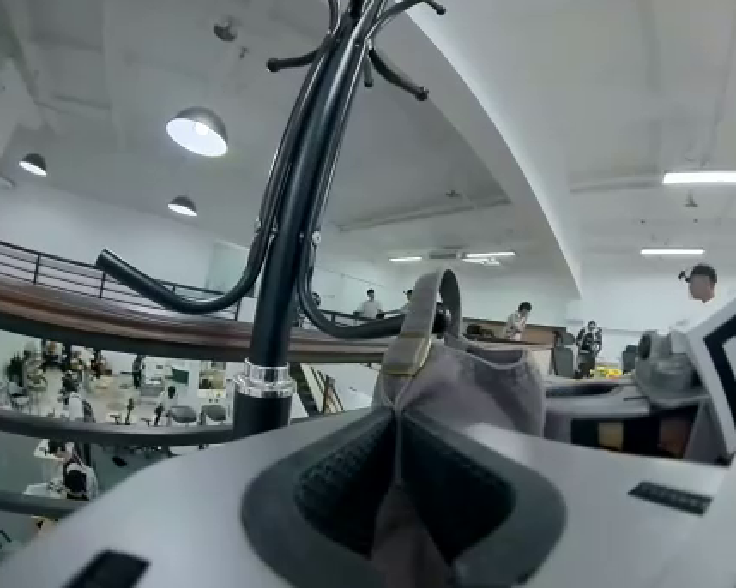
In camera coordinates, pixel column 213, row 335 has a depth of 46 centimetres.
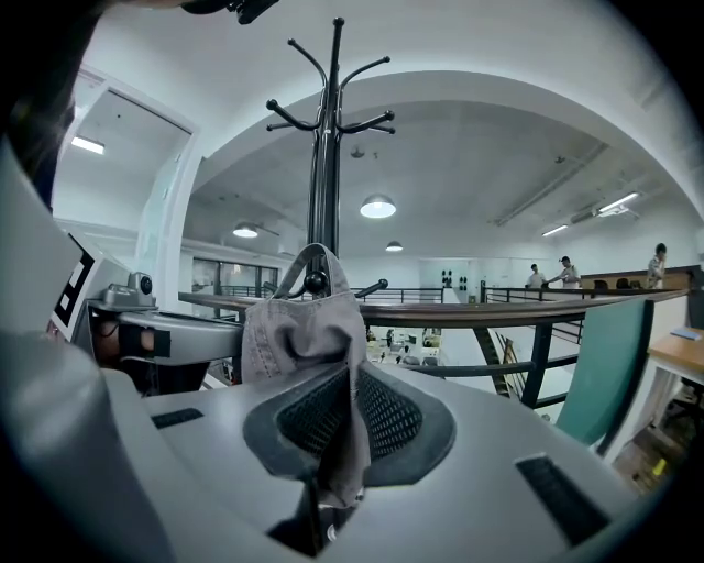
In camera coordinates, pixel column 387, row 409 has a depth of 8 centimetres.
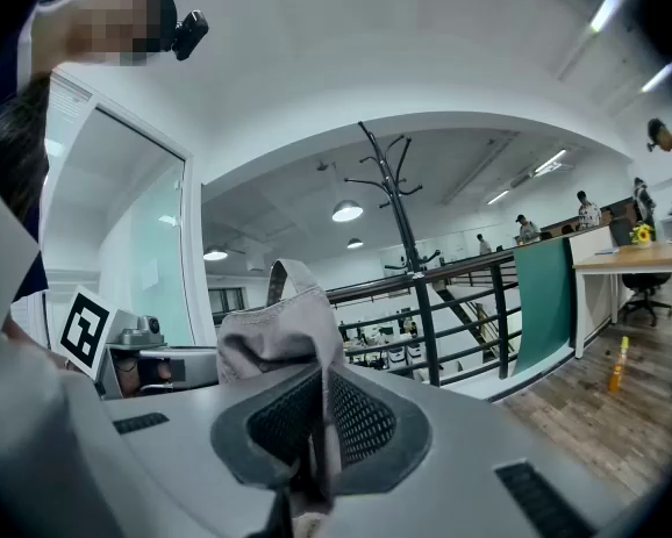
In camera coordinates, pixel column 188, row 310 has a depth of 97 centimetres.
